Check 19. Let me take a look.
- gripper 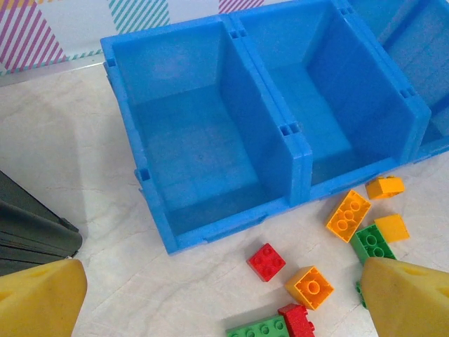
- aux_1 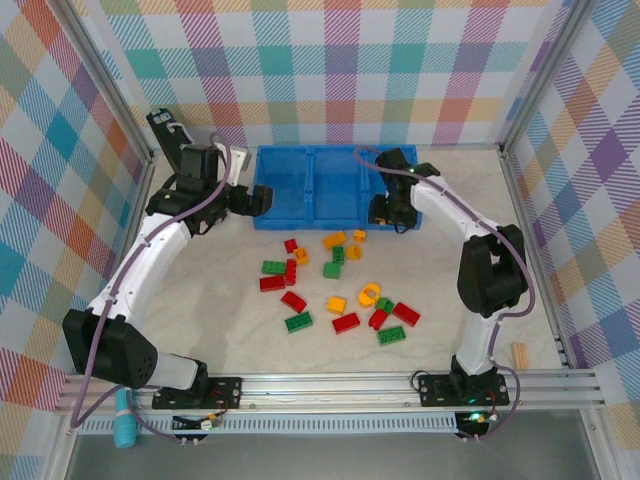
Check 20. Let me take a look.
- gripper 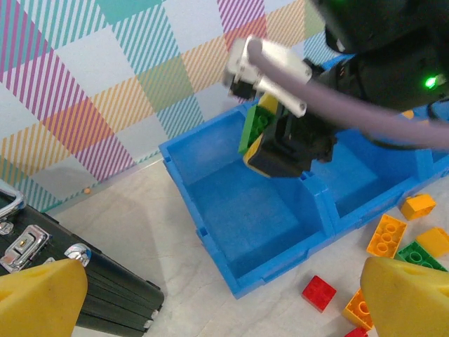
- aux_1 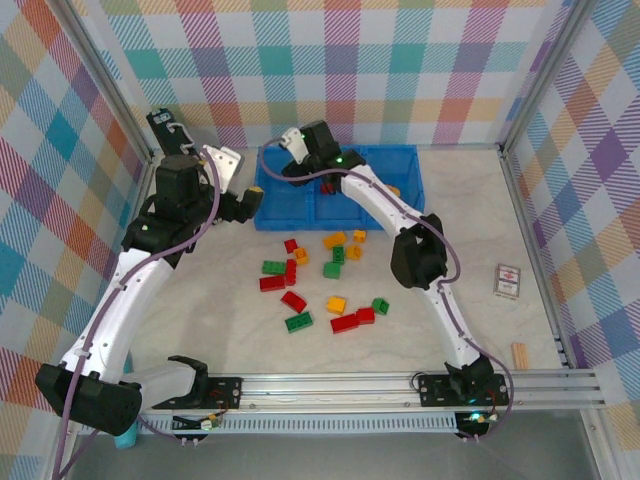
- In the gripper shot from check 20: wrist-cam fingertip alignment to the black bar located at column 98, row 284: left 11.7 centimeters / down 14.1 centimeters
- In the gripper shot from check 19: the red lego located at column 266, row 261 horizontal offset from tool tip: right 5.3 centimeters
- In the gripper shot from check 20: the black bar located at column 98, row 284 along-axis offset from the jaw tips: 11.9 centimeters
